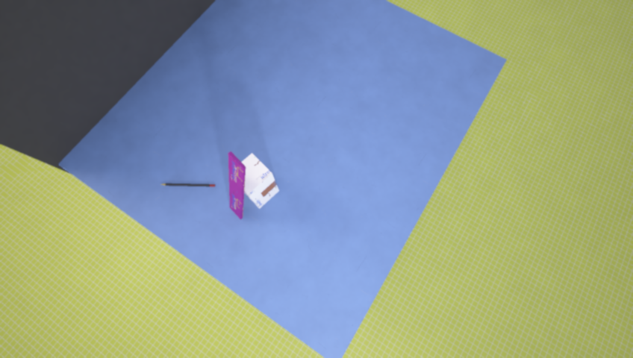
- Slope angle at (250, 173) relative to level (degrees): 0 deg
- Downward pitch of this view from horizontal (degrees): 73 deg
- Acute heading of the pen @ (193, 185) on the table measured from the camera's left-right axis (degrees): 1 deg
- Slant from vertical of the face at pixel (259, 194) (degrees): 0 deg
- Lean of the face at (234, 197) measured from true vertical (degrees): 18 deg
